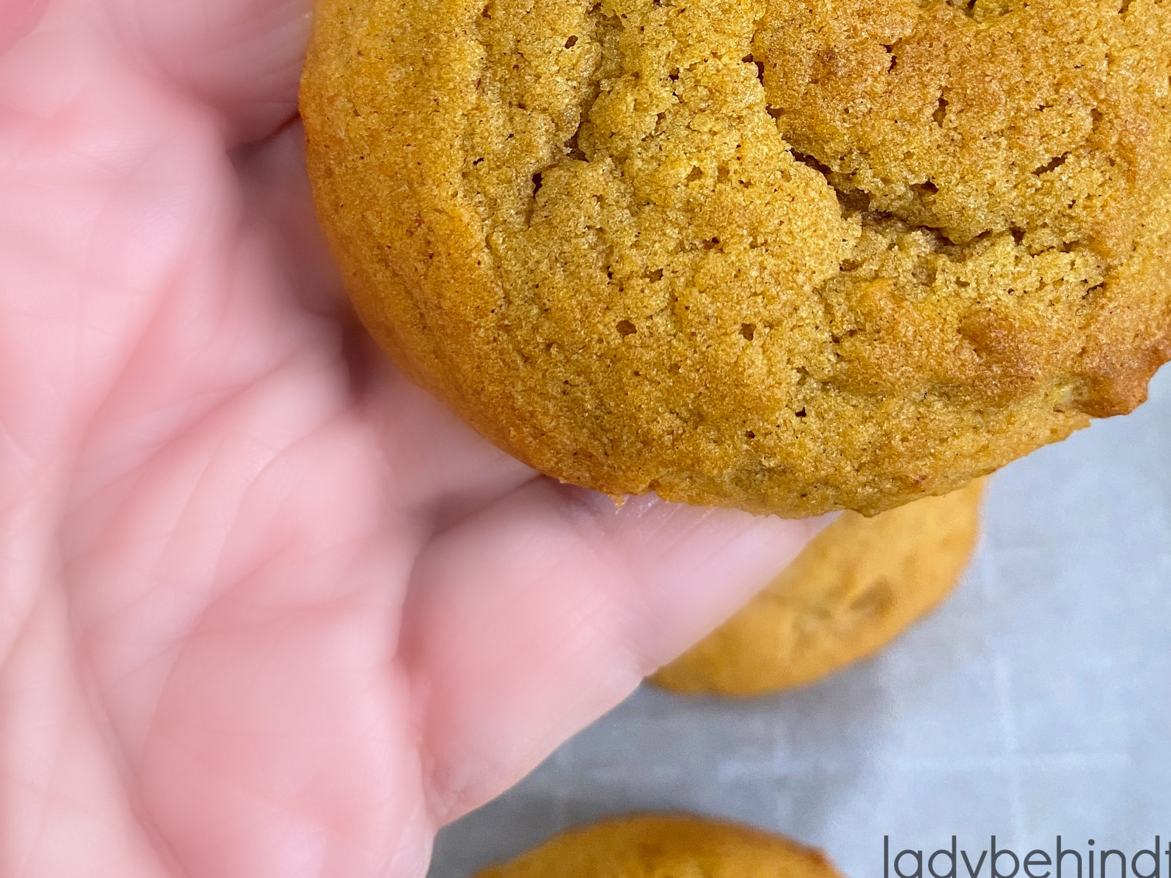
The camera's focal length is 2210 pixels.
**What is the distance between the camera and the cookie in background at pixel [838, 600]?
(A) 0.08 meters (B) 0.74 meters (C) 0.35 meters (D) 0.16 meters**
C

